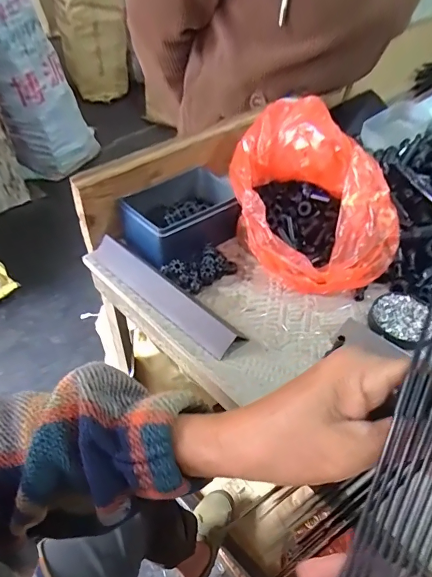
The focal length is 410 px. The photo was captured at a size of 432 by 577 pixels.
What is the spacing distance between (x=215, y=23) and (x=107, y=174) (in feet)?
1.11

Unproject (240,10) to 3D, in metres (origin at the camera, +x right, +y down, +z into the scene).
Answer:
(0.034, -0.364, 0.727)

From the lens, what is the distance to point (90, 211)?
59.1 cm

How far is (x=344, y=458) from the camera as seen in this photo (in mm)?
166

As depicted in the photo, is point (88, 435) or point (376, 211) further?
point (376, 211)

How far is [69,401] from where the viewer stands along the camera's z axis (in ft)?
0.77

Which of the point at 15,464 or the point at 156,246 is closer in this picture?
the point at 15,464

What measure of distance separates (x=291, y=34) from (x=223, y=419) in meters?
0.67

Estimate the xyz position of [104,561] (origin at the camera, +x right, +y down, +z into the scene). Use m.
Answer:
(-0.151, 0.365, 0.468)

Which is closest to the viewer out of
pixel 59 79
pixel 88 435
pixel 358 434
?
pixel 358 434

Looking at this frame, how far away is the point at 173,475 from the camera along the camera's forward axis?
7.72 inches

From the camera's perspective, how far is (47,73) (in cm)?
242.9

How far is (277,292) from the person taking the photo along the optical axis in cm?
57.3

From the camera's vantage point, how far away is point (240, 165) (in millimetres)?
641

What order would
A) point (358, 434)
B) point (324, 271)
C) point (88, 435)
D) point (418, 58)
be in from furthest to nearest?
point (418, 58)
point (324, 271)
point (88, 435)
point (358, 434)

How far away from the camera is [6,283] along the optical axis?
1.67 metres

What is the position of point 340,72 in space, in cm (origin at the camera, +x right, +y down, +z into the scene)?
(19.9, -31.6, 78.9)

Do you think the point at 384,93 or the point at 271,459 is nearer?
the point at 271,459

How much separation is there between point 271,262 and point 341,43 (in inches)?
14.88

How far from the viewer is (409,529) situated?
149mm

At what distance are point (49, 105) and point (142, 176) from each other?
6.631 ft

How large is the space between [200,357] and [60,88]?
2294mm

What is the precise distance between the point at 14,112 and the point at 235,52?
2133 mm
